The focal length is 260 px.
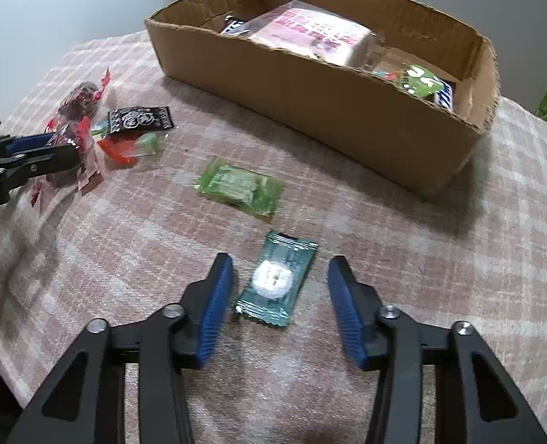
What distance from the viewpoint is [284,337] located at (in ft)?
0.372

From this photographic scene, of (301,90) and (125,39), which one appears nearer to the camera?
(301,90)

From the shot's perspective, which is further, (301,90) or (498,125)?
(498,125)

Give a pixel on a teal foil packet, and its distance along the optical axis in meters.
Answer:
[276,278], 0.120 meters

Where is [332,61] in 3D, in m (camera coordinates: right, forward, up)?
(0.038, 0.143, 0.102)

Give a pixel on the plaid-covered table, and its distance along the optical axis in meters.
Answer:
(489, 266), 0.117 meters

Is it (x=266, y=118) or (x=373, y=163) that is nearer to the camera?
(x=373, y=163)

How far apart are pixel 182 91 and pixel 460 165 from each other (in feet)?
0.685

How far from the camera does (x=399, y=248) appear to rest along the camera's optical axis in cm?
12.8

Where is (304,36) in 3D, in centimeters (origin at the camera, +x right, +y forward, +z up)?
(2.1, 15.0, 12.9)

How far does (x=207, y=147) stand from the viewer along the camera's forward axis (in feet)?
0.540

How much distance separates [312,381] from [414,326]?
0.058 m

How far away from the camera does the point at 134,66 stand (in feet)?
0.731

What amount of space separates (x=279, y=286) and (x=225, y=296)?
2.6cm

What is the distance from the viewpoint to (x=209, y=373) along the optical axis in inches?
4.20

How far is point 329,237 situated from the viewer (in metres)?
0.134

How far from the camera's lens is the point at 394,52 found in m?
0.192

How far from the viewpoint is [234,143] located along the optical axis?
0.538 ft

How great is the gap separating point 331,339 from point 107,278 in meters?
0.124
